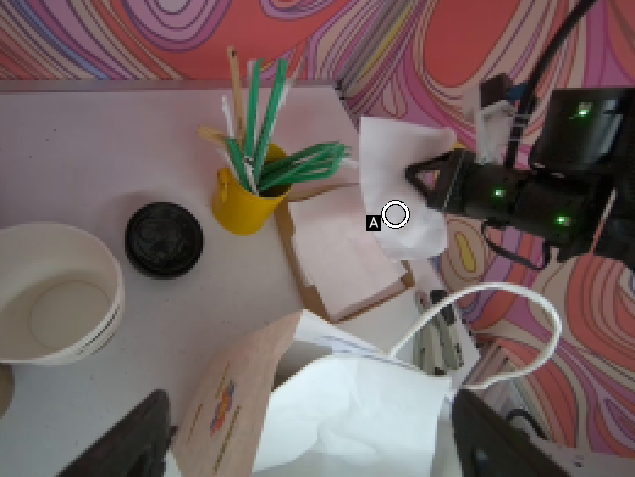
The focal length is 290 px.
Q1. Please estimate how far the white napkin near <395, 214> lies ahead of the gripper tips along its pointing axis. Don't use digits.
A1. eleven inches

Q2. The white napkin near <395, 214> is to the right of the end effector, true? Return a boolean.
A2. true

